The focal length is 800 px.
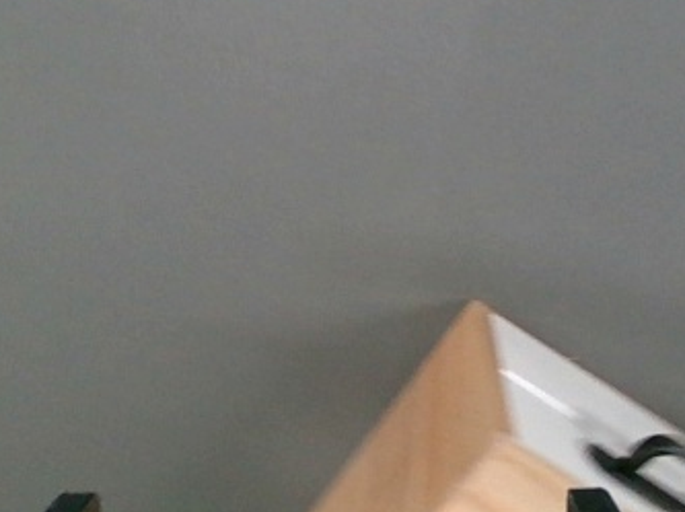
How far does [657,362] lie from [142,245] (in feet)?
1.285

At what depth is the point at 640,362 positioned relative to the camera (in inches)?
22.97

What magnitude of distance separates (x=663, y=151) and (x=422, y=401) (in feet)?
0.787

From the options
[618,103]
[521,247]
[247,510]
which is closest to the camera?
[618,103]

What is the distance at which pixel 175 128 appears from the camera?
1.872ft

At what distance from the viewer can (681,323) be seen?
0.571m

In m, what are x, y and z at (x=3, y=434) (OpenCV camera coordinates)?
(-0.272, 0.144, 0.657)

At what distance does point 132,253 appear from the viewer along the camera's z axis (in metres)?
0.601

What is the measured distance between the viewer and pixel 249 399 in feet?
2.053

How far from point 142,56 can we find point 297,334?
22.8 centimetres

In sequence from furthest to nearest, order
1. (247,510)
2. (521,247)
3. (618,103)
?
(247,510), (521,247), (618,103)

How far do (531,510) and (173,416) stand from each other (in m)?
0.338

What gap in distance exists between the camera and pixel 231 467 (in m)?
0.644

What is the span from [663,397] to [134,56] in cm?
45.8

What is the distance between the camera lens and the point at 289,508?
650 millimetres

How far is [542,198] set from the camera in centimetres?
55.7

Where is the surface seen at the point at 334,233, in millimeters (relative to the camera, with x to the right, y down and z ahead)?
(-5, -17, 580)

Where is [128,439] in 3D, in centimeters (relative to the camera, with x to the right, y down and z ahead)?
(-17.0, 14.6, 64.7)

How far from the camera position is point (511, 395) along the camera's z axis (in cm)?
43.4

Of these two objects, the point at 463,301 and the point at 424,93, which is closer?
the point at 424,93

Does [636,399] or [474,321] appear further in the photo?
[636,399]

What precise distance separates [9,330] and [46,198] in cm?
11.2

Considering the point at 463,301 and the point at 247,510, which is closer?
the point at 463,301
